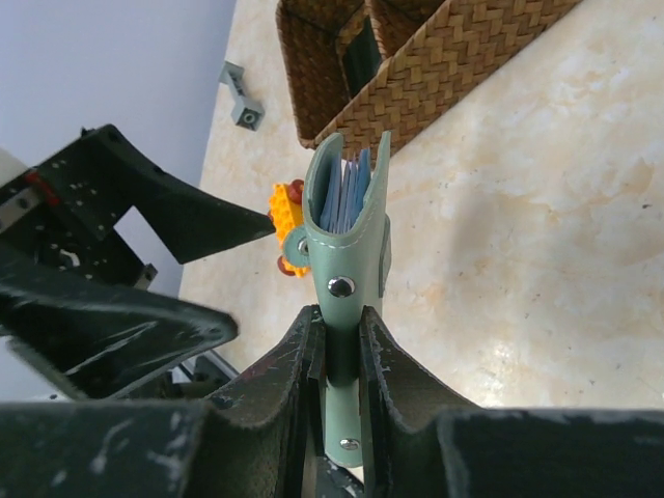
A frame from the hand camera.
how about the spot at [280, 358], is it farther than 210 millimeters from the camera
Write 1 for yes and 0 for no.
0
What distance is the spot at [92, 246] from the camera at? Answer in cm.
The depth is 26.8 centimeters.
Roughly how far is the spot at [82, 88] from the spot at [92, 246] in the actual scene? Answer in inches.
Around 22.2 inches, point to point.
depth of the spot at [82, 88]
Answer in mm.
710 millimeters, roughly.
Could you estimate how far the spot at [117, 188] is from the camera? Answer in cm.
The depth is 28.7 centimeters.
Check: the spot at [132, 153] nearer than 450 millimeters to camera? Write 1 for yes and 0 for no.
1
